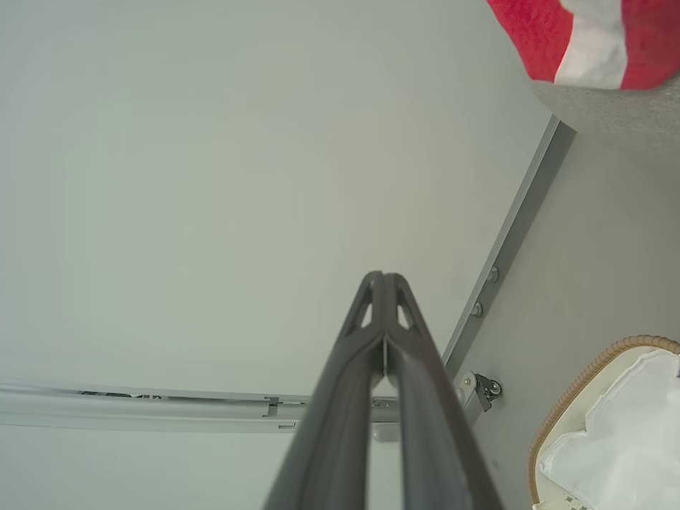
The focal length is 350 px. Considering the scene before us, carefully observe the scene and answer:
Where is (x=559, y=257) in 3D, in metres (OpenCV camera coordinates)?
(0.417, 0.005, 0.631)

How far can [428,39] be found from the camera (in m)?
0.530

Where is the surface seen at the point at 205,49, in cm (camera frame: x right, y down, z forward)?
(-20.0, -30.5, 53.3)

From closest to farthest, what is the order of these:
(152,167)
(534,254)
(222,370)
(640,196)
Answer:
(640,196) < (152,167) < (534,254) < (222,370)

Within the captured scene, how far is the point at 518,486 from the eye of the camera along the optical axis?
0.657m

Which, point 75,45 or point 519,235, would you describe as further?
point 519,235

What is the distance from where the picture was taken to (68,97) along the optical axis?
55.0 cm

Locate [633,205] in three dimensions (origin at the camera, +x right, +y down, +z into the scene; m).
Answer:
(0.449, -0.076, 0.491)

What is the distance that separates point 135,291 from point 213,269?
164 mm

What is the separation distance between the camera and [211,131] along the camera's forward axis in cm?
59.0

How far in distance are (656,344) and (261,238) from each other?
23.89 inches

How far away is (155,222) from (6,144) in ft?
0.797

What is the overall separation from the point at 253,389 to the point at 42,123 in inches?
26.87

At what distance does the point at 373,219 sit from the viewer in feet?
2.242

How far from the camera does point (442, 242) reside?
0.715 m

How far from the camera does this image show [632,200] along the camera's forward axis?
494 mm

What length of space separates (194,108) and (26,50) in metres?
0.237

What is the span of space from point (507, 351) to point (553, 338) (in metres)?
0.142

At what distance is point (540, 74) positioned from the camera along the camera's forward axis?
0.208 m

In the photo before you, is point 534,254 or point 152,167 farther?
point 534,254

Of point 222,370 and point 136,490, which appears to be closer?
point 136,490

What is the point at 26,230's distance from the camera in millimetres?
651

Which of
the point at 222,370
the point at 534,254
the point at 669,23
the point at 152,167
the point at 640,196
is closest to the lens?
the point at 669,23
